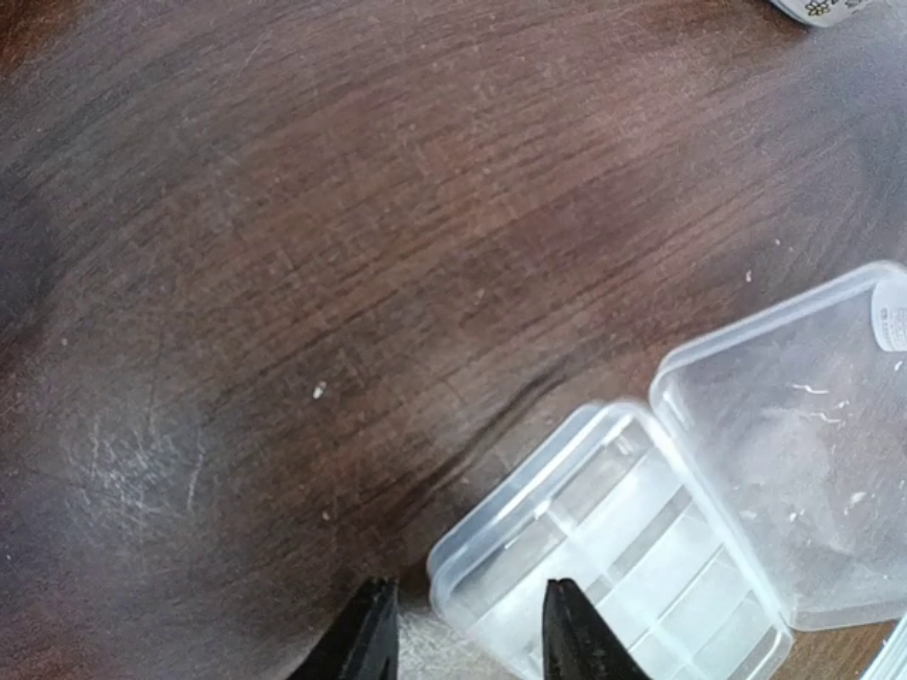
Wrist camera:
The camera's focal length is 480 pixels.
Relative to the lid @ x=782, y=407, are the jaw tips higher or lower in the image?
The jaw tips are lower in the image.

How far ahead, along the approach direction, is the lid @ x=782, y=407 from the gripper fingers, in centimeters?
Approx. 5.5 centimeters.

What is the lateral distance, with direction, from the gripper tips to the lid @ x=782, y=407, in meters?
It comes to 0.105 meters right.

